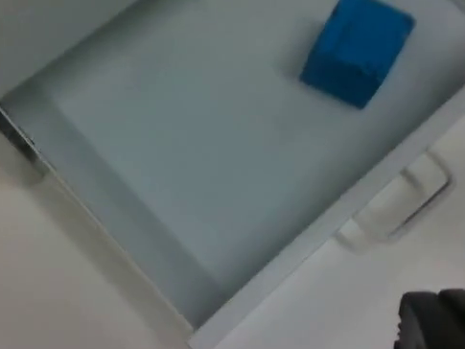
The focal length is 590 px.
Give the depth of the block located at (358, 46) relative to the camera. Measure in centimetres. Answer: Around 36.4 cm.
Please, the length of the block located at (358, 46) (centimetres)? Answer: I'd say 6.7 cm.
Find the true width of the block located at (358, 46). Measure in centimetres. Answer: I'd estimate 4.8 cm.
